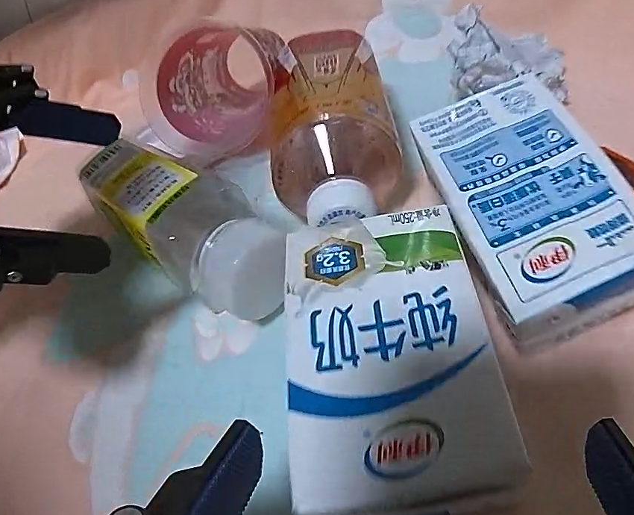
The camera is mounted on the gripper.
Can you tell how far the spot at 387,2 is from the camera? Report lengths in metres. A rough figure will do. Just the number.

0.39

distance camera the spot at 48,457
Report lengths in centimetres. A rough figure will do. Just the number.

18

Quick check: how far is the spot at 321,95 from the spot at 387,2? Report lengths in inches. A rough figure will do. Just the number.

10

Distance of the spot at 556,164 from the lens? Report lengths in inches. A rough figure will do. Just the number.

6

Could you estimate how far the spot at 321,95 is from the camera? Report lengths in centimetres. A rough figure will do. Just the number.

22

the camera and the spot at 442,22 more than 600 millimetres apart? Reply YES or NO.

NO

